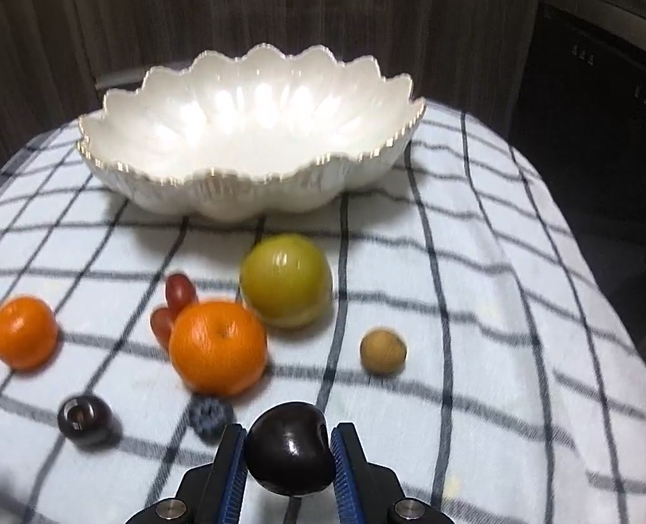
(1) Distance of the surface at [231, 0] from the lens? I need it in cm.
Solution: 67.0 cm from the camera.
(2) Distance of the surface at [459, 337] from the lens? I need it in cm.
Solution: 20.4 cm from the camera.
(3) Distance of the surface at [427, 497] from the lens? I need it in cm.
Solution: 14.3 cm from the camera.
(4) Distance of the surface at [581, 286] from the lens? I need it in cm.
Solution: 23.4 cm from the camera.
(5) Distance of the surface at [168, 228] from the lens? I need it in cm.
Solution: 27.1 cm from the camera.
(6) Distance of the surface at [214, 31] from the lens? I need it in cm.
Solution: 72.0 cm from the camera.
